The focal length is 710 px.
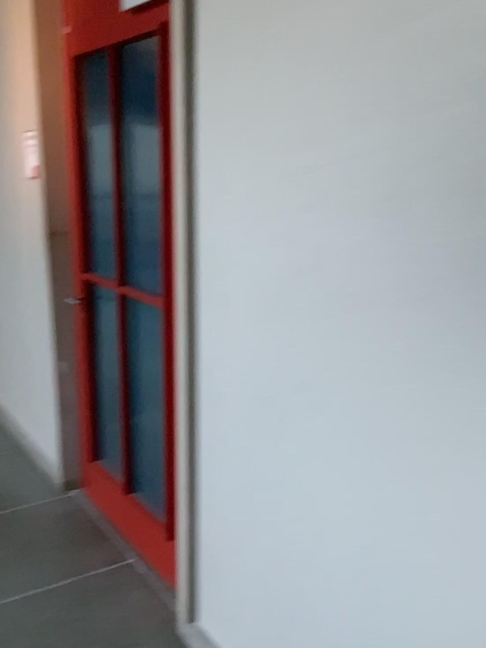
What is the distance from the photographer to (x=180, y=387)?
224 centimetres

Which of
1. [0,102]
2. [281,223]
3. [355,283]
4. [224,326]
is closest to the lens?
[355,283]

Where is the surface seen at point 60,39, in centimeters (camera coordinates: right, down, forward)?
(-81, -126, 312)

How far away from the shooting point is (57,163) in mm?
3263

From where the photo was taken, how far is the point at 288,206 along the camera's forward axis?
1734 mm

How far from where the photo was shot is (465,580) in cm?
138

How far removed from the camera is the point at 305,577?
6.10ft

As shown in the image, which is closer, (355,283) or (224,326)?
(355,283)

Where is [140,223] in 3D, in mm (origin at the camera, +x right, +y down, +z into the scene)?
(-405, -400, 2795)

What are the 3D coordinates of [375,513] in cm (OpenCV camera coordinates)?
(30, 43, 159)

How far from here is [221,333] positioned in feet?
6.80

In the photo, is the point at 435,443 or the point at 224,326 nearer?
the point at 435,443

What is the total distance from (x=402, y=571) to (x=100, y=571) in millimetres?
1566

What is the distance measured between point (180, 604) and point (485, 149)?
1.86 meters

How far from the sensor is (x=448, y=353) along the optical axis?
53.2 inches

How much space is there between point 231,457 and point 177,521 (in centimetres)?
38

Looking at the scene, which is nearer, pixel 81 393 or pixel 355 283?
pixel 355 283

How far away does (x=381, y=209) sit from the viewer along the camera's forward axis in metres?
1.46

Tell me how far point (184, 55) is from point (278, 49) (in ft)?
1.38

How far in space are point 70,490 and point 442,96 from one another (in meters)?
2.75

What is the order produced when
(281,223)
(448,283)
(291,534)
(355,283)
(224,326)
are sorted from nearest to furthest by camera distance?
1. (448,283)
2. (355,283)
3. (281,223)
4. (291,534)
5. (224,326)

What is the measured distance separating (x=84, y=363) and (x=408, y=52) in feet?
7.63

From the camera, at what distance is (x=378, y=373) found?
5.02ft
